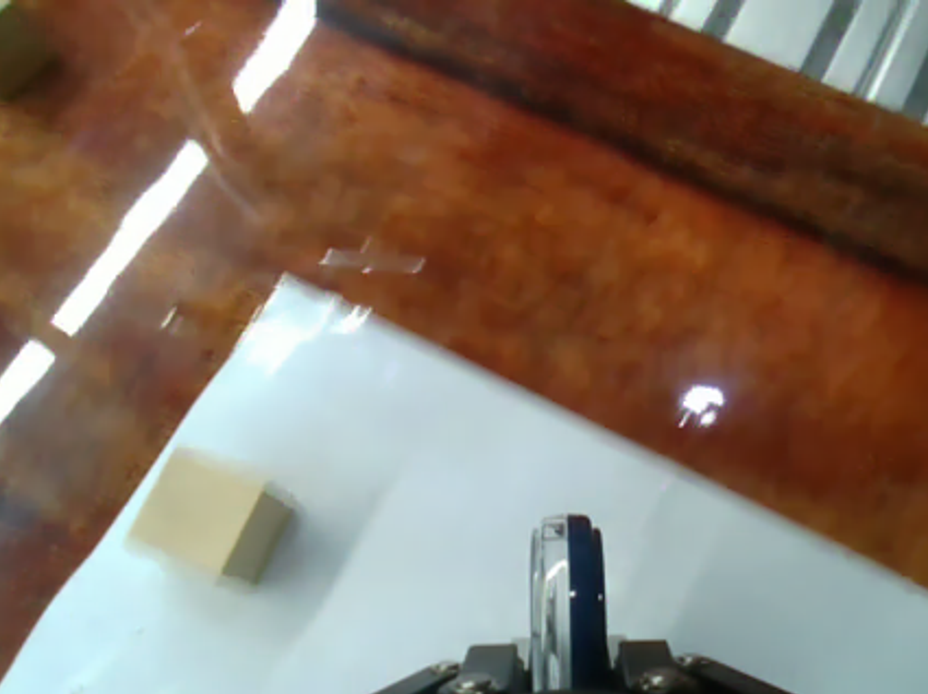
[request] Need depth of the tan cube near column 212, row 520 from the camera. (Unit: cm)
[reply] I'd estimate 28.0 centimetres.
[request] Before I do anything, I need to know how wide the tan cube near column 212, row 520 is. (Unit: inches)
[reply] Somewhere near 1.5 inches.
